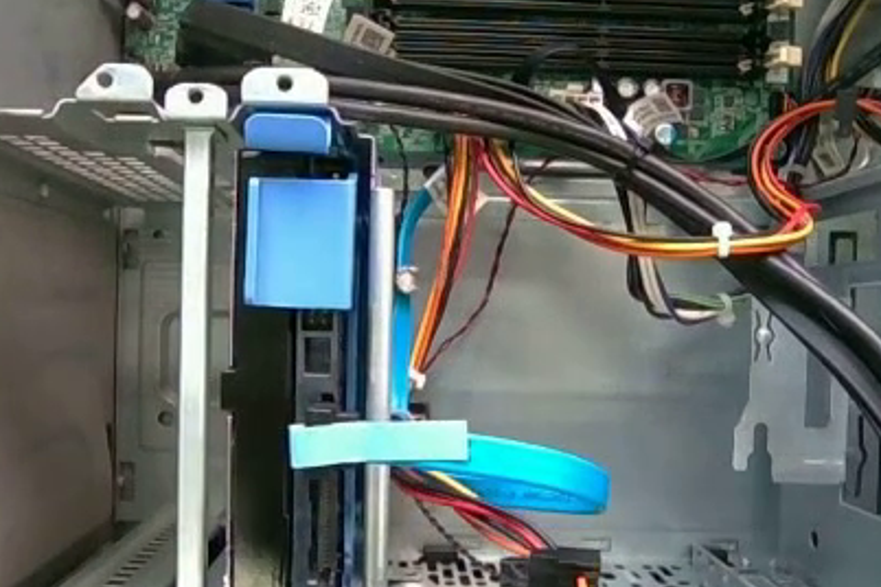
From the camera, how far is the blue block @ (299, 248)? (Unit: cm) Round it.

Estimated at 17 cm.

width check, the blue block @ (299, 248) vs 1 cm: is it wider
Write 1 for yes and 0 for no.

1

